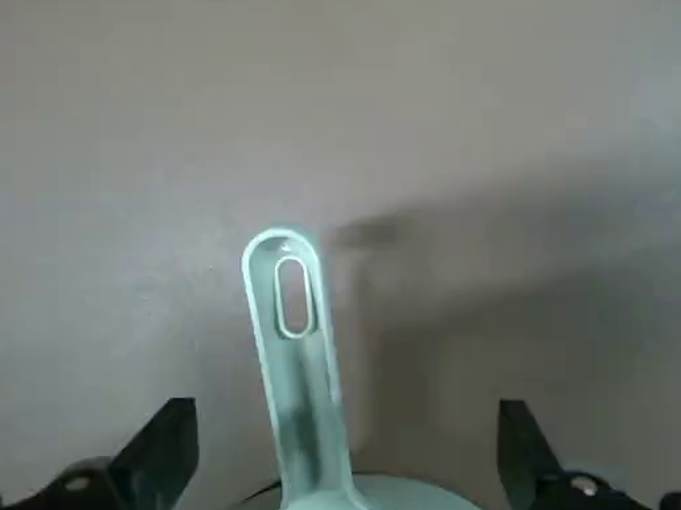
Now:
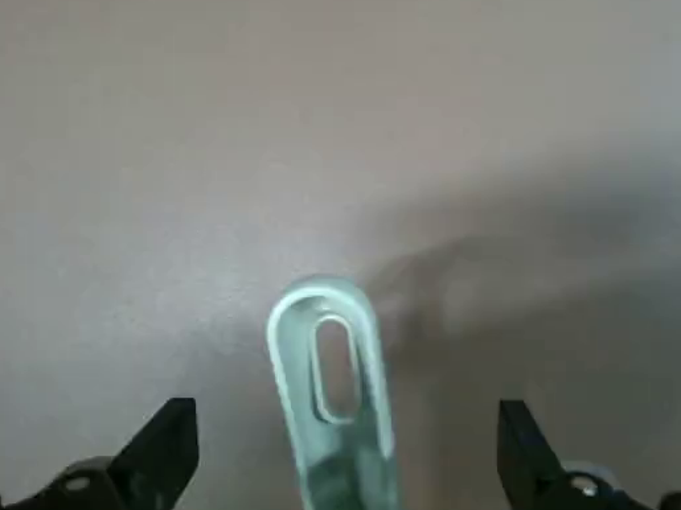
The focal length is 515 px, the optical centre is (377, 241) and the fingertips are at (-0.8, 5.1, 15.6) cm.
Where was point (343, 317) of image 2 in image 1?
[300, 258]
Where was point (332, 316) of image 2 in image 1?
[292, 256]
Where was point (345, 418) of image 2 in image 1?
[300, 334]
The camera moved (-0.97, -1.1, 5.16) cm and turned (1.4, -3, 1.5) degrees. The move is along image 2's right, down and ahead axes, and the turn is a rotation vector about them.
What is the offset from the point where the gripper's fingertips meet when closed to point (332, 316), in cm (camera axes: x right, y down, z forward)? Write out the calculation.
Same point in image 1: (292, 256)
Lens distortion: small
With the camera's turn undone = (292, 256) rotated by (-1.4, 3, -1.5) degrees = (320, 270)
Shift in y = 270 - 316 = -46 px
Pixels from centre = 270 - 241 = 29 px
Depth = (focal length × move down - pixels from centre × move ahead) / shift = (515 × (-1.1) - 29 × 5.16) / (-46) = (-566.5 - 149.64) / (-46) = -716.14 / (-46) = 15.6 cm
Right of the camera = (x - centre x) × depth / focal length = (332 - 377) × 15.6 / 515 = -1.4 cm
Down from the camera = (y - centre y) × depth / focal length = (316 - 241) × 15.6 / 515 = 2.3 cm
From the fingertips = (right, down, depth) - fingertips = (-1.4, 2.3, 15.6) - (-0.8, 5.1, 15.6) = (-0.6, -2.8, 0.0) cm
Would the fingertips close on that exact spot? no
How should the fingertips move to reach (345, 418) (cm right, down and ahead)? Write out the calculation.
Same point in image 1: (300, 334)
Lens distortion: small
With the camera's turn undone = (300, 334) rotated by (-1.4, 3, -1.5) degrees = (330, 348)
Shift in y = 348 - 418 = -70 px
Pixels from centre = 348 - 241 = 107 px
Depth = (focal length × move down - pixels from centre × move ahead) / shift = (515 × (-1.1) - 107 × 5.16) / (-70) = (-566.5 - 552.12) / (-70) = -1118.62 / (-70) = 16.0 cm
Right of the camera = (x - centre x) × depth / focal length = (345 - 377) × 16.0 / 515 = -1.0 cm
Down from the camera = (y - centre y) × depth / focal length = (418 - 241) × 16.0 / 515 = 5.5 cm
From the fingertips = (right, down, depth) - fingertips = (-1.0, 5.5, 16.0) - (-0.8, 5.1, 15.6) = (-0.2, 0.4, 0.4) cm
Would the fingertips close on that exact spot? yes
